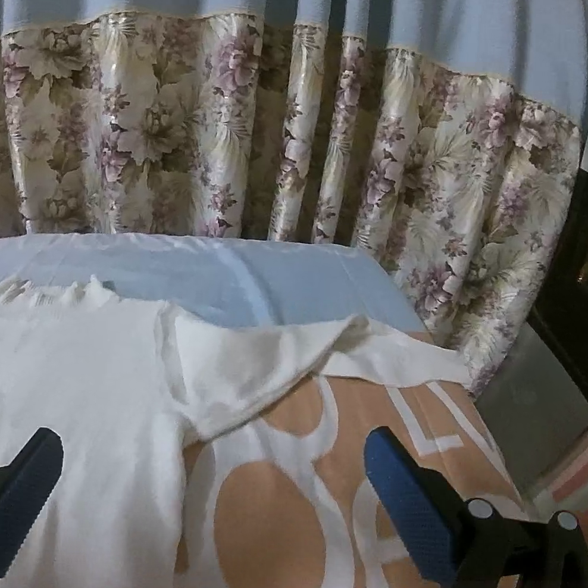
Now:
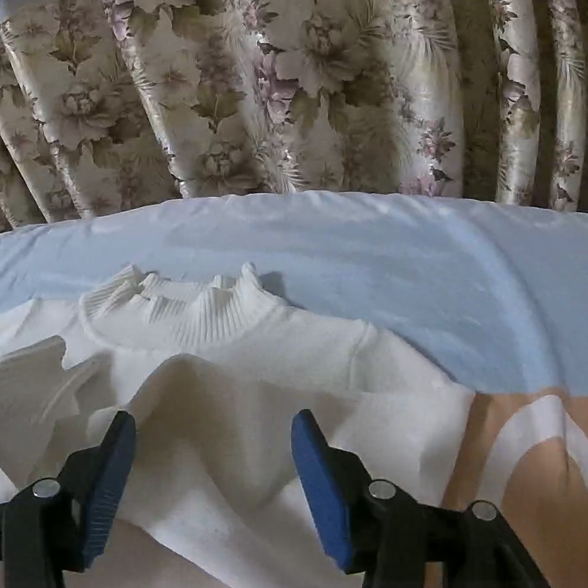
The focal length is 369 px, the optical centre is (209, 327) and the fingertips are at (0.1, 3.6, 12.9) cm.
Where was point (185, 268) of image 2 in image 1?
[50, 277]
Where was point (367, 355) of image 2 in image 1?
[166, 315]
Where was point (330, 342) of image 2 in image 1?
[145, 311]
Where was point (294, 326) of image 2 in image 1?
[124, 305]
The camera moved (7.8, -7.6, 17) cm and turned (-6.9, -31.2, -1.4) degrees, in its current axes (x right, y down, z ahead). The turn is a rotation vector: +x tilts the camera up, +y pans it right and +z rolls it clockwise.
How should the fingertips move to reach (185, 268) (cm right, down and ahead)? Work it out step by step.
In image 1: (50, 277)
Lens distortion: too large to triangulate
Depth ~ 33.5 cm
Right of the camera ~ -2.3 cm
Down from the camera ~ -5.5 cm
From the fingertips = (right, down, depth) - fingertips = (-2.3, -5.5, 33.5) - (0.1, 3.6, 12.9) = (-2.4, -9.1, 20.6) cm
If I closed now, would that point be between the fingertips? no
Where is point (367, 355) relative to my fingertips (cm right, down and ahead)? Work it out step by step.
In image 1: (166, 315)
Lens distortion: small
Without the rotation = (166, 315) rotated by (6.9, 31.2, 1.4) degrees = (380, 267)
Parallax in y = 267 - 355 = -88 px
Pixels from centre = 267 - 327 = -60 px
Depth = (focal length * move down - pixels from centre * move ahead) / parallax = (369 * (-7.6) - (-60) * 17) / (-88) = (-2804.4 - (-1020)) / (-88) = -1784.4 / (-88) = 20.3 cm
Right of the camera ~ 9.2 cm
Down from the camera ~ 1.6 cm
From the fingertips = (right, down, depth) - fingertips = (9.2, 1.6, 20.3) - (0.1, 3.6, 12.9) = (9.1, -2.0, 7.4) cm
If I closed now, would that point be between the fingertips? no
